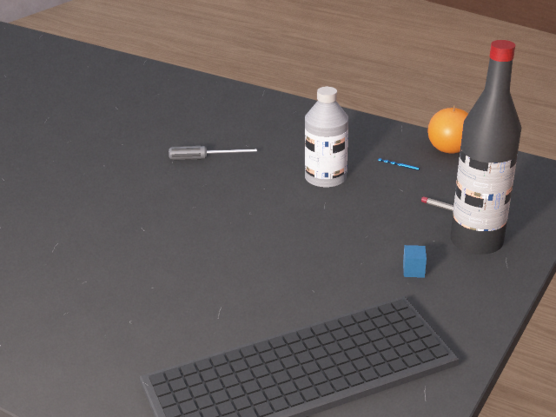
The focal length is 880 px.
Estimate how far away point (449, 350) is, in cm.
105.5
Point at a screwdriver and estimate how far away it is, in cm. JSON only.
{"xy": [196, 152], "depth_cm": 145.8}
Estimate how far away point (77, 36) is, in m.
3.753
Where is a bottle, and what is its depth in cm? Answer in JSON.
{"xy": [326, 141], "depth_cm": 134.6}
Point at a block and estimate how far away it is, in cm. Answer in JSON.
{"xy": [414, 261], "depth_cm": 118.2}
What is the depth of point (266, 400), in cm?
98.9
